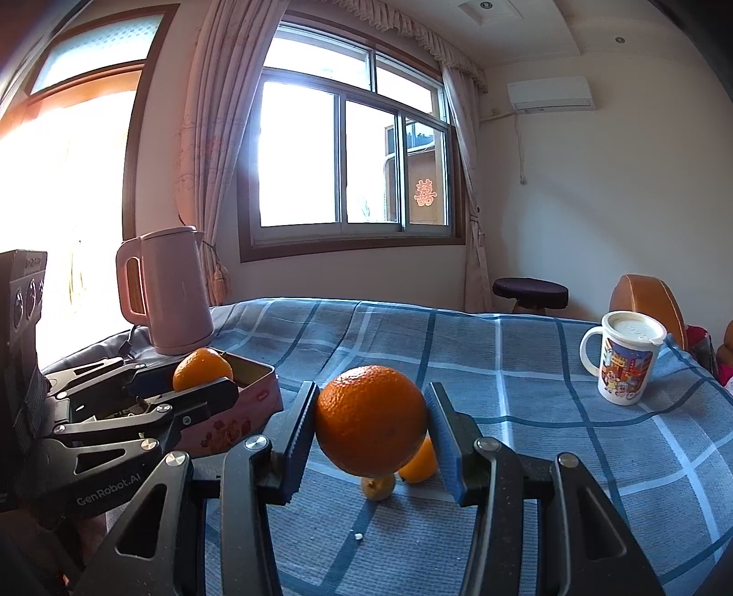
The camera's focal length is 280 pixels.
Can you tell me which is farther away, the point at <326, 198> or the point at <398, 180>?
point at <398, 180>
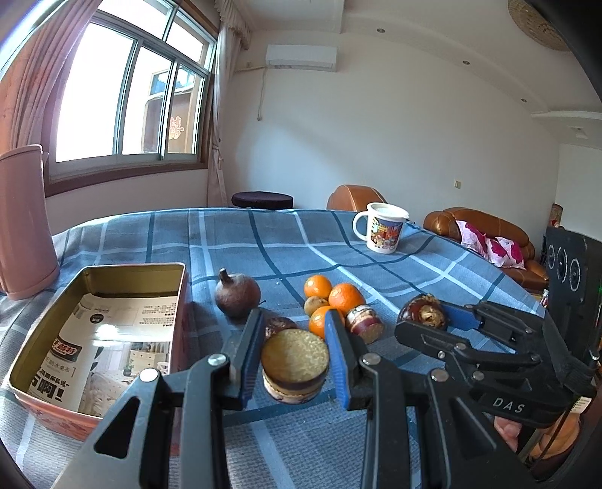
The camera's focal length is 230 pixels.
Can you tell me which is farther away, the point at <391, 198> or the point at <408, 225>?
point at <391, 198>
